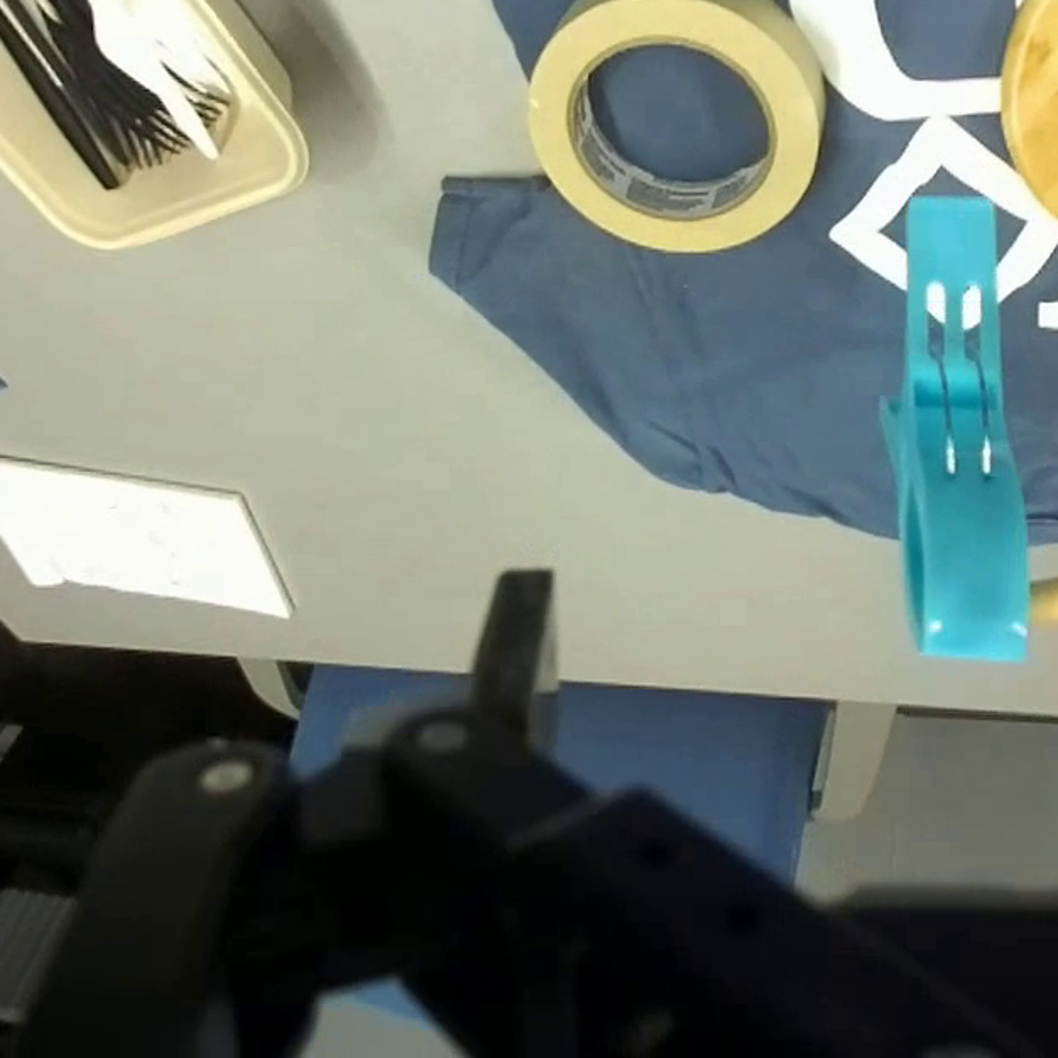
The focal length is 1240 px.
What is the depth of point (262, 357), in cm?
68.7
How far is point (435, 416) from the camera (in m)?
0.69
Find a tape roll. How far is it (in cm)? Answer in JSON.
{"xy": [665, 4], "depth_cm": 43.8}
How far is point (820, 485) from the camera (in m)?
0.64
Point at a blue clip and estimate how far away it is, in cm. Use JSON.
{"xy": [965, 528], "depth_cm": 27.1}
